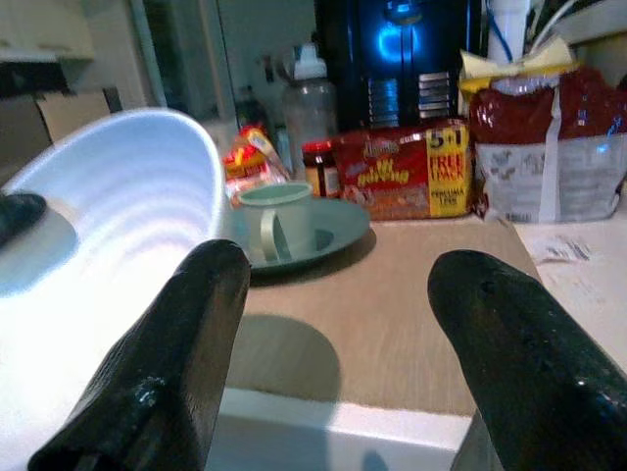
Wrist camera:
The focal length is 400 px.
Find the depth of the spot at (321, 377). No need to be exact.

27 cm

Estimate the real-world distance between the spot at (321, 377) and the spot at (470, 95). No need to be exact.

45 cm

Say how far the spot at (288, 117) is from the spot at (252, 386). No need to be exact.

50 cm

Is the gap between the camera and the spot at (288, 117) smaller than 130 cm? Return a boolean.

true

